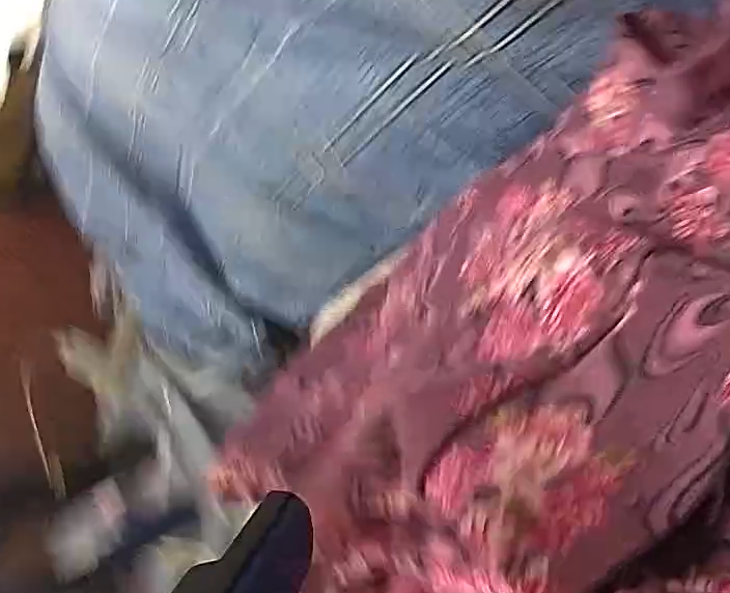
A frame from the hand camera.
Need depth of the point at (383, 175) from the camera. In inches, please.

15.6 in

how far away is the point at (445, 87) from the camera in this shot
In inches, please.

12.9 in

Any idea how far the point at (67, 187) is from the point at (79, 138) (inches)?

3.6 in

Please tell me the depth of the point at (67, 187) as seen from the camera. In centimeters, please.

67.8 cm

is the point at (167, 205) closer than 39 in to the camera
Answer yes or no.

yes

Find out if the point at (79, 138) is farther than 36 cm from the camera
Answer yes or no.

yes

